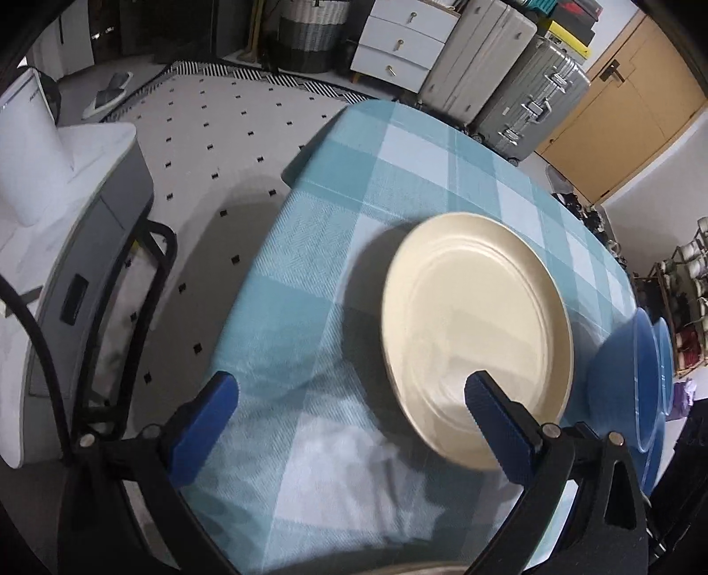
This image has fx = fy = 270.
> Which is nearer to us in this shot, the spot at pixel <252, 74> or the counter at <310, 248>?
The counter at <310, 248>.
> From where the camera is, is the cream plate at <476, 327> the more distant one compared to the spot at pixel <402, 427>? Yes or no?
Yes.
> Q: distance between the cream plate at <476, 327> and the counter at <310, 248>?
13.4 cm.
